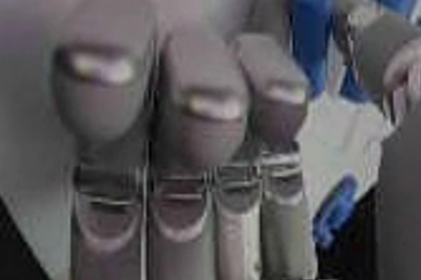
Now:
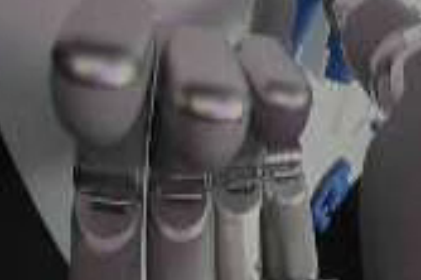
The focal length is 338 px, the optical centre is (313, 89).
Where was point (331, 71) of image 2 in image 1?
[345, 90]
